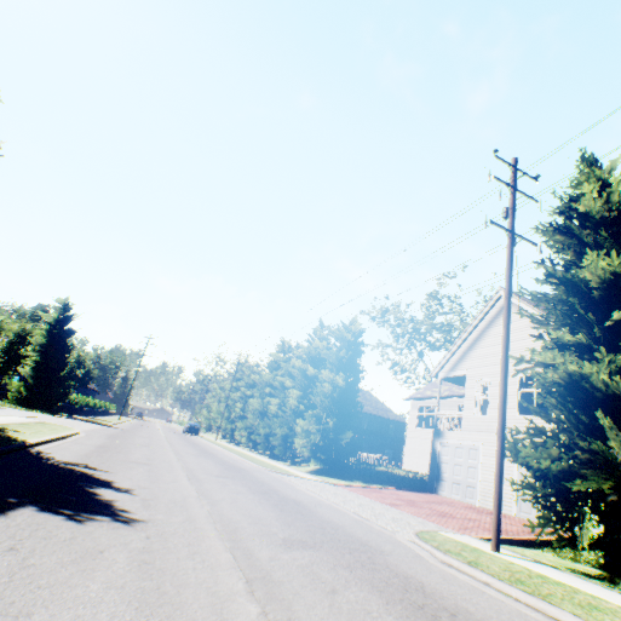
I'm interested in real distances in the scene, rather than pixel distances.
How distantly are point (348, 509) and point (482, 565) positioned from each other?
521 cm

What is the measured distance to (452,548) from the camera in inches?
324

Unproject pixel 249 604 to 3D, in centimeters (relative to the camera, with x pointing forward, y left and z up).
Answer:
(383, 58, -290)

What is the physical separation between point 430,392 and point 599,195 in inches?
935

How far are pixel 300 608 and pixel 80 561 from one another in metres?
2.32

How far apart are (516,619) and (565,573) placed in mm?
4610

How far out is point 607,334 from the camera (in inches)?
412

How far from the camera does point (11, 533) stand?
15.1ft

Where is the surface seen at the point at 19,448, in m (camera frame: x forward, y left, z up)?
(10.79, 7.64, -3.69)

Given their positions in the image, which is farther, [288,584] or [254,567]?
[254,567]

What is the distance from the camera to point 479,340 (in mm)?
21677

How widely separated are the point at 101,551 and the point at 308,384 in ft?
90.4

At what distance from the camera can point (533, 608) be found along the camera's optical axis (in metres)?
5.50

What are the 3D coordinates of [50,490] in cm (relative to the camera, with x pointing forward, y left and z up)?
(695, 443, -312)

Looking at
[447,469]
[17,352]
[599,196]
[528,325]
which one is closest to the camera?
[599,196]

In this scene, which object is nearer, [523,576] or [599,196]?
[523,576]

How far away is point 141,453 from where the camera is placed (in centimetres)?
1619

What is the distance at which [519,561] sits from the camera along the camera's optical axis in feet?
27.5

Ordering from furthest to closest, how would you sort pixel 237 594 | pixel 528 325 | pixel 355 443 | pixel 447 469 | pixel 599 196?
pixel 355 443, pixel 447 469, pixel 528 325, pixel 599 196, pixel 237 594

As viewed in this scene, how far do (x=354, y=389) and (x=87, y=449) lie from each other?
16926 mm

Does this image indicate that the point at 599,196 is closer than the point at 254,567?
No

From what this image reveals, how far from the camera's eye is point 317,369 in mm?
31691

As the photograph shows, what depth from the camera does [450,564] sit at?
281 inches
